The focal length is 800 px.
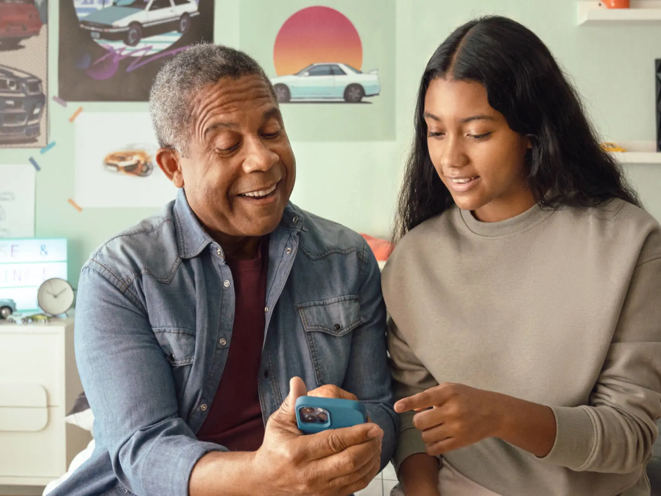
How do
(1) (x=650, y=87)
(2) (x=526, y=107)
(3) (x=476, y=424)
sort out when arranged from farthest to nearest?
(1) (x=650, y=87)
(2) (x=526, y=107)
(3) (x=476, y=424)

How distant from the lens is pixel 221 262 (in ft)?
4.60

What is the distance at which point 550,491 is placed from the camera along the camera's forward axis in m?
1.30

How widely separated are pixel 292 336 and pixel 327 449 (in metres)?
0.41

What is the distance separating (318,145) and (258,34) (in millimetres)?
502

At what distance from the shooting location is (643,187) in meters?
3.12

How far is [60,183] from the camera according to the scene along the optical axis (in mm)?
3308

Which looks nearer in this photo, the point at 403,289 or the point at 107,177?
the point at 403,289

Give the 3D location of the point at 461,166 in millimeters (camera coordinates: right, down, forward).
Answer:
(219, -136, 1323)

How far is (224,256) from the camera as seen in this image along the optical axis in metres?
1.42

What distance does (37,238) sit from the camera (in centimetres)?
321

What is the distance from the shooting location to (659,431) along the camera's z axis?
236 cm

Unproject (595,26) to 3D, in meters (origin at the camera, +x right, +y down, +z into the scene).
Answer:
(1.05, -0.87, 3.09)

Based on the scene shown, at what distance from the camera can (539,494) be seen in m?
1.31

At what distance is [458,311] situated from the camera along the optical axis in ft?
4.53

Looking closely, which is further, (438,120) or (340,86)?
(340,86)

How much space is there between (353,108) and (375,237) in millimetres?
530

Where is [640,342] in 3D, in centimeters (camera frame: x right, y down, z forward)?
(50, 15, 125)

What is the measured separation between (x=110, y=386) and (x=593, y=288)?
79cm

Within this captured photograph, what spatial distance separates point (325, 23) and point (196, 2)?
52 cm

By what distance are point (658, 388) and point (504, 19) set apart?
0.68 m

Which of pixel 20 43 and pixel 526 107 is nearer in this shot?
pixel 526 107

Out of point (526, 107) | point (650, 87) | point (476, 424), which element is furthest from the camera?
point (650, 87)
